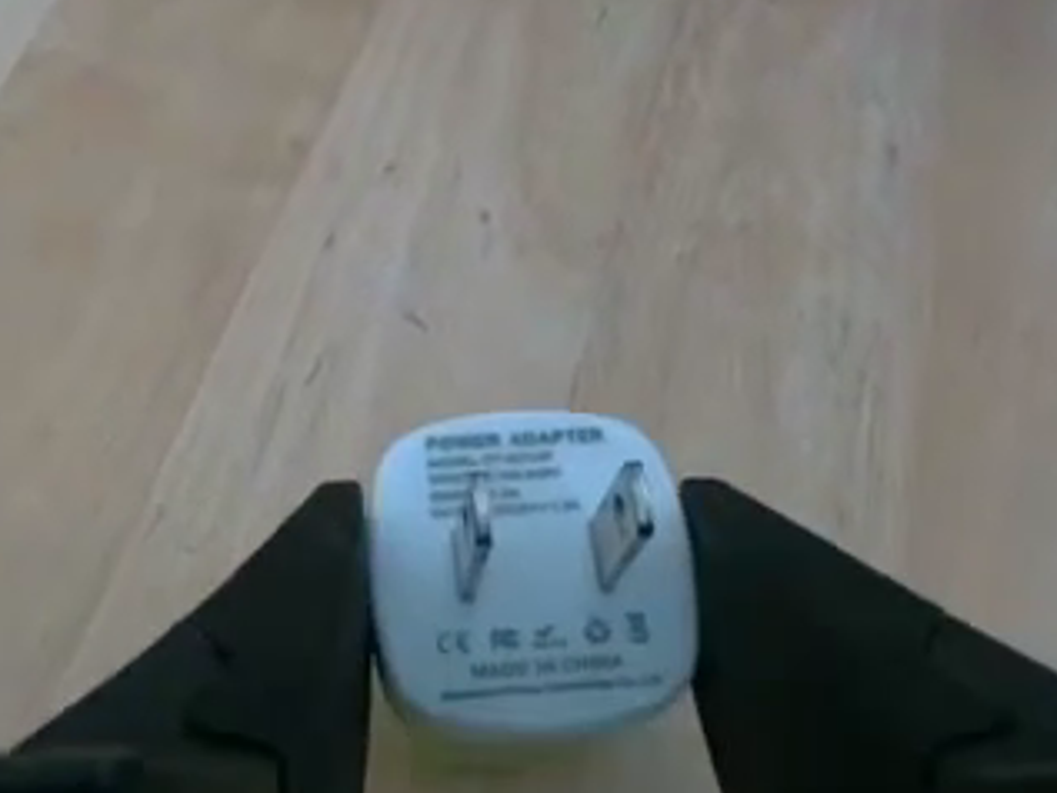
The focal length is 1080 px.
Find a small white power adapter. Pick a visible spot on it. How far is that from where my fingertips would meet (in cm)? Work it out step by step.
Where the fingertips would meet: pixel (519, 519), depth ≈ 11.0 cm
Small white power adapter: pixel (535, 568), depth ≈ 9.5 cm
Forward = object depth − fingertip depth = 9.5 − 11.0 = -1.5 cm
Right of the fingertips ≈ 0.0 cm
Down from the fingertips ≈ 0.2 cm
Straight-line distance = √(forward² + right² + down²) = √((-1.5)² + 0.0² + 0.2²) = 1.5 cm
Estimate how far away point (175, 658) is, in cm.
7.0
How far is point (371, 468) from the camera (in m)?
0.138
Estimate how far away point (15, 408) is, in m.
0.138
